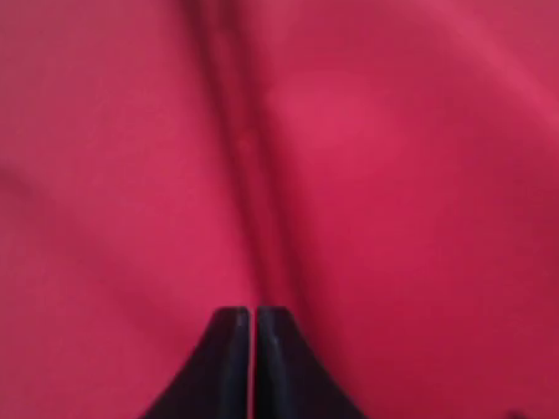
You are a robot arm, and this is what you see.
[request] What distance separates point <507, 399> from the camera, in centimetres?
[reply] 16.2 centimetres
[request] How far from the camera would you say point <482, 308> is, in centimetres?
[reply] 16.9 centimetres
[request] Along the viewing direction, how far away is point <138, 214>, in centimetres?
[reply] 18.2 centimetres
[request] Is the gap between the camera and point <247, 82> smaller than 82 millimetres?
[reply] No
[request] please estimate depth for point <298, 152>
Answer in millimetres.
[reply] 183 millimetres
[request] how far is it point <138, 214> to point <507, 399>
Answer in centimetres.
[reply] 11.2 centimetres
